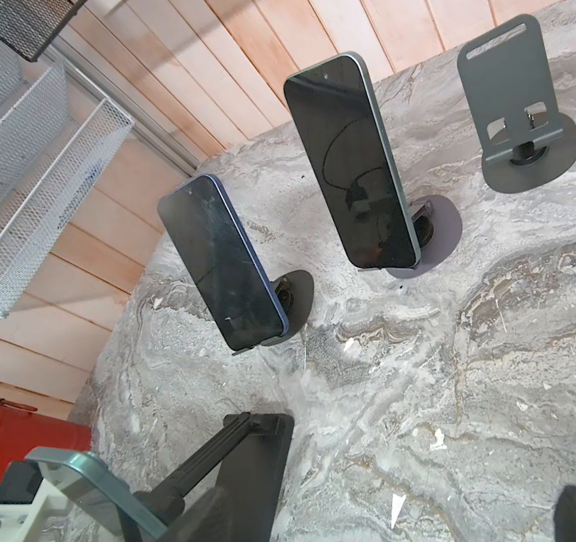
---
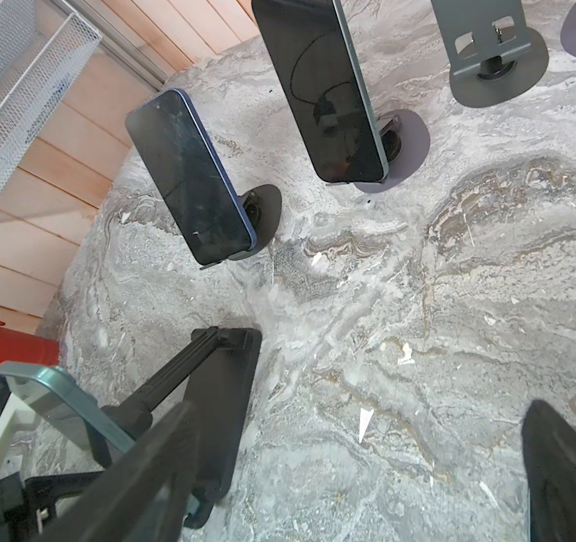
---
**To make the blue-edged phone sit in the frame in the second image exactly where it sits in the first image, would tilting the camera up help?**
Yes.

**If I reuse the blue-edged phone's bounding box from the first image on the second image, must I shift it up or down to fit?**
Up.

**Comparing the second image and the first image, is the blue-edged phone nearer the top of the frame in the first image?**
No.

